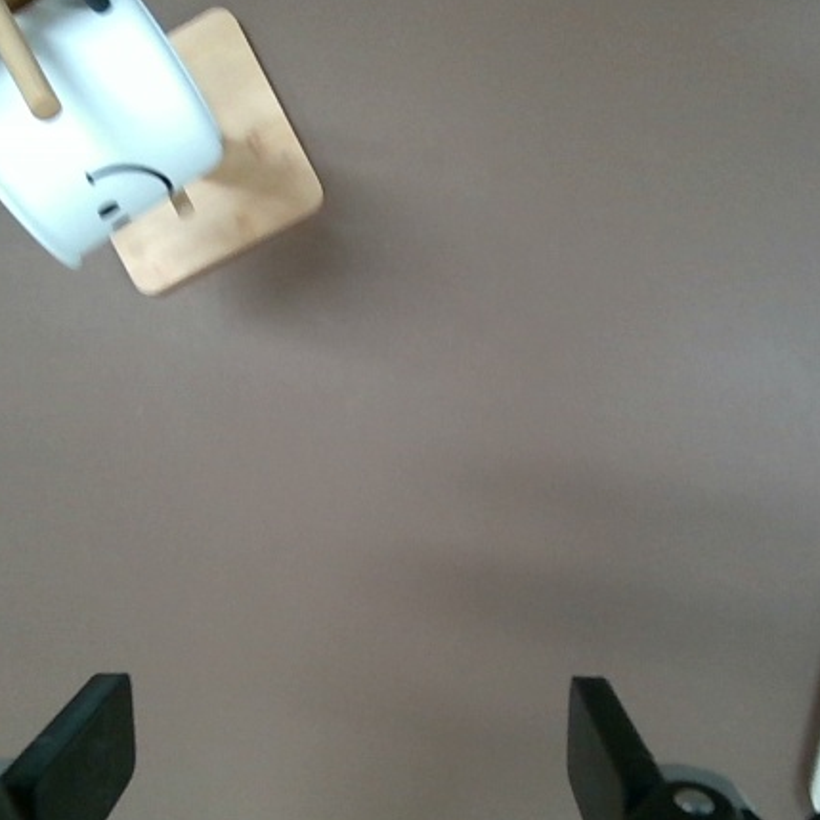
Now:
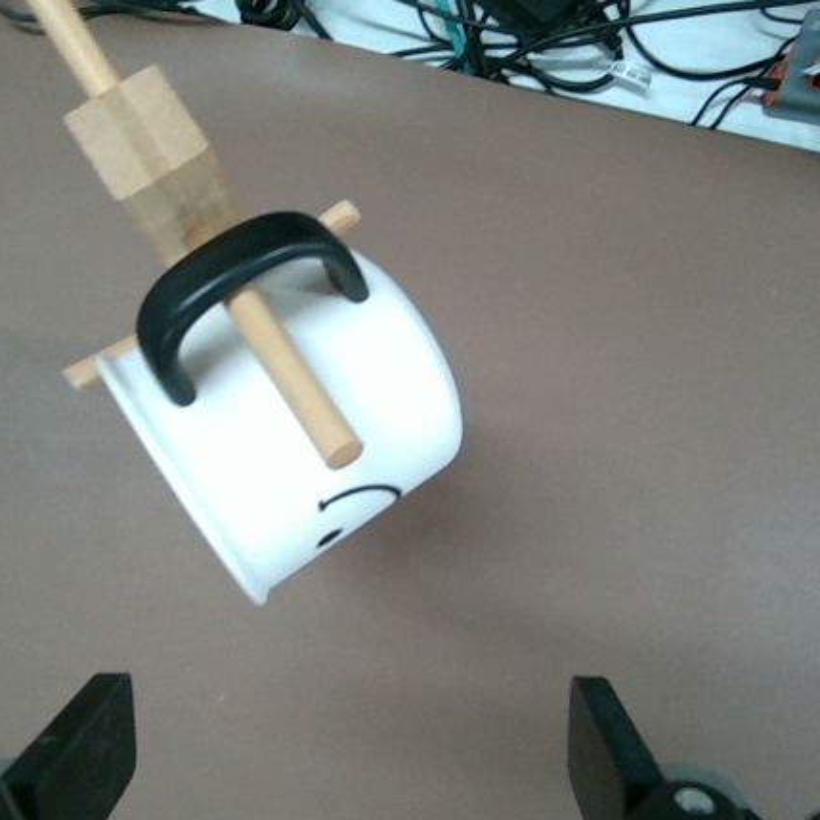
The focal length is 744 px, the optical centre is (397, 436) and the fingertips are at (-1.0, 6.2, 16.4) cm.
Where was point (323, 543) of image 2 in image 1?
[106, 214]
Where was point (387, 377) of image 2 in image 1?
[130, 74]
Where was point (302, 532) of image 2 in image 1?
[81, 200]
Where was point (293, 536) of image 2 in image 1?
[72, 202]
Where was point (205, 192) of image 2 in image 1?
out of view
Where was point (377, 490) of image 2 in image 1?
[139, 172]
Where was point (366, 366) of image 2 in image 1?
[111, 64]
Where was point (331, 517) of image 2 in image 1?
[104, 191]
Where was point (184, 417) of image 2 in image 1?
out of view
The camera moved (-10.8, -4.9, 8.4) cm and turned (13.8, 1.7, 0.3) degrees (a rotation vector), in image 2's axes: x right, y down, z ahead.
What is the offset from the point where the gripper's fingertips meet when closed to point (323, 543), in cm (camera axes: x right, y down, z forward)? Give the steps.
Same point in image 1: (106, 214)
Lens distortion: small
Corrected for the turn = (106, 214) rotated by (-13.8, -1.7, -0.3) degrees = (92, 399)
Shift in x = 92 - 323 = -231 px
Pixels from centre = 92 - 397 = -305 px
Depth = (focal length * move right - pixels from centre * move ahead) / shift = (744 * (-10.8) - (-305) * 8.4) / (-231) = (-8035.2 - (-2562)) / (-231) = -5473.2 / (-231) = 23.7 cm
Right of the camera = (x - centre x) * depth / focal length = (323 - 397) * 23.7 / 744 = -2.4 cm
Down from the camera = (y - centre y) * depth / focal length = (543 - 436) * 23.7 / 744 = 3.4 cm
From the fingertips = (right, down, depth) - fingertips = (-2.4, 3.4, 23.7) - (-1.0, 6.2, 16.4) = (-1.4, -2.8, 7.3) cm
If I closed now, would that point be between the fingertips? no
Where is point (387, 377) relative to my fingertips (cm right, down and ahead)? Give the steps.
Same point in image 1: (130, 74)
Lens distortion: small
Corrected for the turn = (130, 74) rotated by (-13.8, -1.7, -0.3) degrees = (126, 275)
Shift in x = 126 - 387 = -261 px
Pixels from centre = 126 - 397 = -271 px
Depth = (focal length * move right - pixels from centre * move ahead) / shift = (744 * (-10.8) - (-271) * 8.4) / (-261) = (-8035.2 - (-2276.4)) / (-261) = -5758.8 / (-261) = 22.1 cm
Right of the camera = (x - centre x) * depth / focal length = (387 - 397) * 22.1 / 744 = -0.3 cm
Down from the camera = (y - centre y) * depth / focal length = (377 - 436) * 22.1 / 744 = -1.8 cm
From the fingertips = (right, down, depth) - fingertips = (-0.3, -1.8, 22.1) - (-1.0, 6.2, 16.4) = (0.7, -8.0, 5.7) cm
If I closed now, would that point be between the fingertips? no
